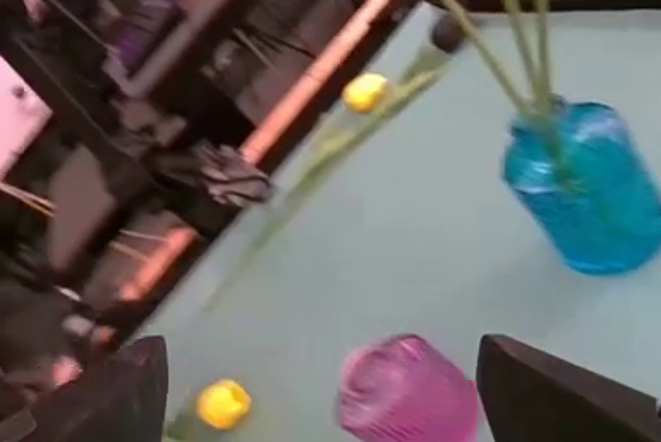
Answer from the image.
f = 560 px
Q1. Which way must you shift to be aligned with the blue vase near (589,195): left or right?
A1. right

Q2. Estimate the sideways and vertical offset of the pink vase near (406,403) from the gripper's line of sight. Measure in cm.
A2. 5.7 centimetres right; 12.1 centimetres down

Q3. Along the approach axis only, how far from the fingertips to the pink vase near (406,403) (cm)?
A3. 16.2 centimetres

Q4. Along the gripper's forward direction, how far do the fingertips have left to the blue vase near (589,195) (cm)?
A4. 19.1 centimetres

